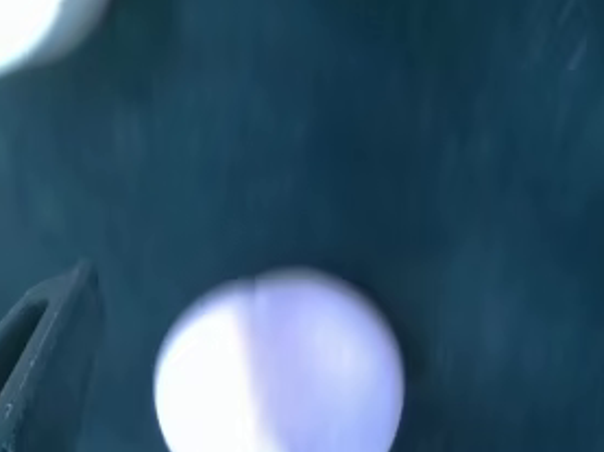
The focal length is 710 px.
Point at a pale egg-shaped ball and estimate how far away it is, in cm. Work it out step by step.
Pixel: (278, 394)
Opposite edges: (160, 426), (401, 366)
Size in pixels = √((401 - 160)² + (426 - 366)²) = 248 px
Real size ≈ 6.7 cm
Depth = focal length × real size / size in pixels = 710 × 6.7 / 248 = 19.2 cm
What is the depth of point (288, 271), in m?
0.21
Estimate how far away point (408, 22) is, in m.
0.18
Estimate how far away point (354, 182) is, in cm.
19.7
